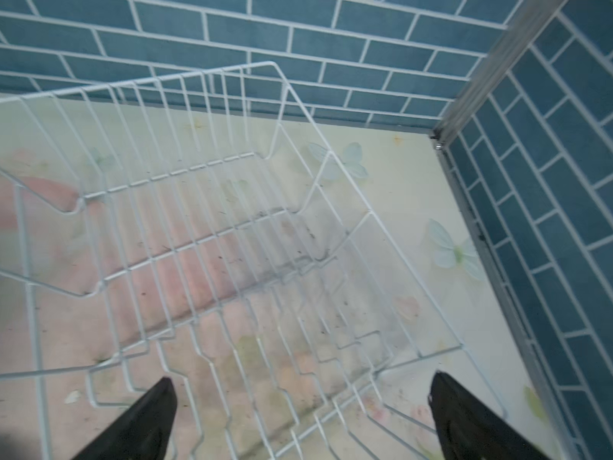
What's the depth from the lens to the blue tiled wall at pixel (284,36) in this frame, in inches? Around 16.3 in.
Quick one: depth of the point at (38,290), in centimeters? Around 27.7 cm.
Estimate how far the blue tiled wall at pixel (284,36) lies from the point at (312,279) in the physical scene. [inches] Around 13.9 in.
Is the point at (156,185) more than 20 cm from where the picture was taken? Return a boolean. True
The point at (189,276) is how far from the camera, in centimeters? Around 31.7 cm.
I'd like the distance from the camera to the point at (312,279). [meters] Around 0.349 m.
